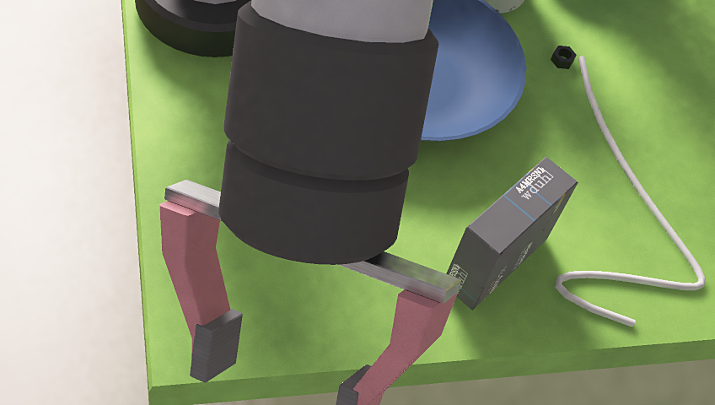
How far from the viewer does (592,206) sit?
0.811m

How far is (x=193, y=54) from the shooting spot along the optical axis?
826mm

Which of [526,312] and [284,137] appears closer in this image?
[284,137]

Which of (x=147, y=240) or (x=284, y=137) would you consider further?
(x=147, y=240)

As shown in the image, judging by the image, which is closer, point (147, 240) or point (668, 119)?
point (147, 240)

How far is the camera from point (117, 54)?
5.349ft

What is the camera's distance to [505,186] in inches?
31.85

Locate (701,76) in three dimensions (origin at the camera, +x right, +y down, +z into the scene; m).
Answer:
(0.271, -0.099, 0.900)

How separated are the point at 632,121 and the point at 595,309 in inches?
6.92

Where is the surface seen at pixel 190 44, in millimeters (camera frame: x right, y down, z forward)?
(-119, -113, 818)

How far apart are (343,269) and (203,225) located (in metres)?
0.284

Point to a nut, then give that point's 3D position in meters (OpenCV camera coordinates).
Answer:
[565,53], at (0.161, -0.115, 0.886)

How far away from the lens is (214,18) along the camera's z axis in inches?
31.82

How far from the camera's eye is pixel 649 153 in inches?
33.36

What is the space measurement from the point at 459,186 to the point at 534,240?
0.253 ft

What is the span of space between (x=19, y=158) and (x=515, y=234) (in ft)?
3.204

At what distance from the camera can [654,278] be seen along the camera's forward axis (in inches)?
30.69

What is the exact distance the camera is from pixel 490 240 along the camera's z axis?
2.279 feet
